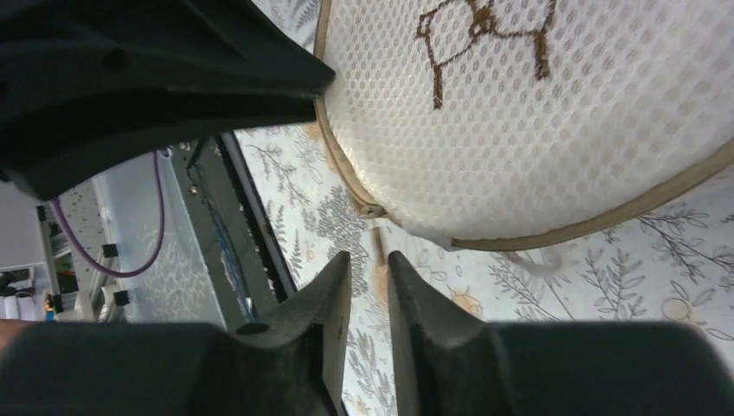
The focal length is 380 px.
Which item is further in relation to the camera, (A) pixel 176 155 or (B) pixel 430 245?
(A) pixel 176 155

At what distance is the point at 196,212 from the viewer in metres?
0.464

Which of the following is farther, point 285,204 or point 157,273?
point 157,273

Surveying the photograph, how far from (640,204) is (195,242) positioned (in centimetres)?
48.4

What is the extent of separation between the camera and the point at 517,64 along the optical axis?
0.116 metres

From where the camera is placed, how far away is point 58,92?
11.5cm

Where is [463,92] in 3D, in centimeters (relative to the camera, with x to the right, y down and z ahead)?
(3.2, -4.1, 12.9)

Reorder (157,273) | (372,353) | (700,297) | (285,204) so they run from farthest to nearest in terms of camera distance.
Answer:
(157,273) > (285,204) > (372,353) > (700,297)

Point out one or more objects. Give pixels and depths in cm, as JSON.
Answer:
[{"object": "bag", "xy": [554, 130], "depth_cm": 10.9}]

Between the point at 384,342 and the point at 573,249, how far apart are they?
147 mm

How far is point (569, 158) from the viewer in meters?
0.107

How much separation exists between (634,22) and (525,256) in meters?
0.124

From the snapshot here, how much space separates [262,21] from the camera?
0.533 feet

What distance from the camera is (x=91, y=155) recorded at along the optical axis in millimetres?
140

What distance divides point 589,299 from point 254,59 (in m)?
0.184

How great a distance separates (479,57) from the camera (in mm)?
124

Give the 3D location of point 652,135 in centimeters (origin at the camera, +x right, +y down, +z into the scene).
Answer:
(7.2, -1.9, 9.4)

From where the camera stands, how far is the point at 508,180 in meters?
0.119
